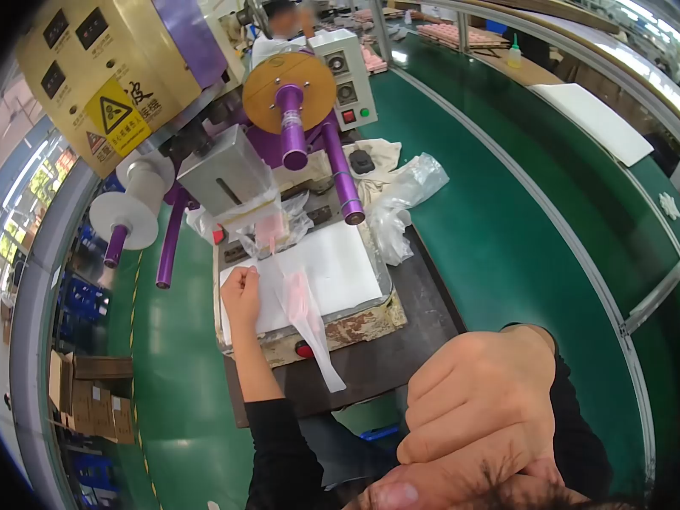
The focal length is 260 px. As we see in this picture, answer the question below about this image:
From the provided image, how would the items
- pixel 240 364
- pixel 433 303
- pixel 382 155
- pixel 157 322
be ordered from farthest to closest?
pixel 157 322 → pixel 382 155 → pixel 433 303 → pixel 240 364

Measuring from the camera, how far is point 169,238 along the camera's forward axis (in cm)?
42.4

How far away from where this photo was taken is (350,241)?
0.52 metres

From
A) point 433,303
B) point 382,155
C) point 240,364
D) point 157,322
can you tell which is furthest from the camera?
point 157,322

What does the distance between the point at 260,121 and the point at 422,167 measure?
333 millimetres

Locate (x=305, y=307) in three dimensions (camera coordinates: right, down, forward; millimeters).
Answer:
(-63, 94, 463)

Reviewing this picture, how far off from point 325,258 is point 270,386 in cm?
26.9

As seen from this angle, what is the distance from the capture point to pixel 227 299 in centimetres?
44.9

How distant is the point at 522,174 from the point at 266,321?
0.67 m

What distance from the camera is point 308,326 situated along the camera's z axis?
441 millimetres

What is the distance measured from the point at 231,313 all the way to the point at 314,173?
389 mm

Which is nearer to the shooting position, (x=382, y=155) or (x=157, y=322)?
(x=382, y=155)

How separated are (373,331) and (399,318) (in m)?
0.06

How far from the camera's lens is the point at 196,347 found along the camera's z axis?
6.775 feet

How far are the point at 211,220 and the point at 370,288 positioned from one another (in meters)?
0.33

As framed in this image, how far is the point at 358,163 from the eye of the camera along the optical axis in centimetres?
62.3

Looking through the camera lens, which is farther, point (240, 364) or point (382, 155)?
point (382, 155)

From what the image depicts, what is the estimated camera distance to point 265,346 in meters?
0.49

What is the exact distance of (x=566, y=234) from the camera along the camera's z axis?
408 millimetres

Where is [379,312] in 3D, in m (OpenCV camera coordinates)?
(0.072, 0.106, 0.469)

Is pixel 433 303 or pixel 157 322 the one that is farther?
pixel 157 322

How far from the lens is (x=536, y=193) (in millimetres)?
470

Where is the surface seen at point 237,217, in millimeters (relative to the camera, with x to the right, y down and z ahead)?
(-193, -70, 464)
